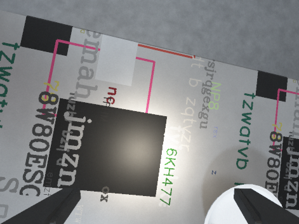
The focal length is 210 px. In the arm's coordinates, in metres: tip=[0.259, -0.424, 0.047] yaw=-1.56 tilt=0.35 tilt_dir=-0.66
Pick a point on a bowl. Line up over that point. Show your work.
Bowl: at (231, 219)
Spot straight below the gripper: (136, 162)
Offset right in the picture ≈ 0.091 m
Offset up in the picture ≈ -0.056 m
Picture right, in the arm's axes = (cos(yaw), sin(yaw)) = (cos(-1.56), sin(-1.56)) = (0.011, -1.000)
Picture up, in the arm's axes = (-sin(yaw), cos(yaw)) = (1.000, 0.011)
Move = offset right × picture right + offset up × picture up = 0.091 × (0.011, -1.000) + (-0.056) × (1.000, 0.011) = (-0.055, -0.092) m
New position = tip + move = (0.259, -0.424) + (-0.055, -0.092) = (0.204, -0.516) m
Length of the move = √((-0.055)² + (-0.092)²) = 0.107 m
Lined up before moving (within 0.02 m)? 0.107 ≥ 0.02, so no
